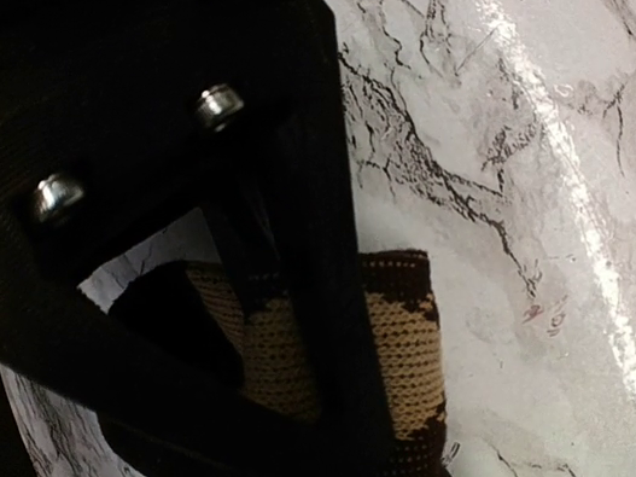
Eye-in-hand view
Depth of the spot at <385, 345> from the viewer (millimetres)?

63

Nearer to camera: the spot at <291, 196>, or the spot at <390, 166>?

spot at <291, 196>

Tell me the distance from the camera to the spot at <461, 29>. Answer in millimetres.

85

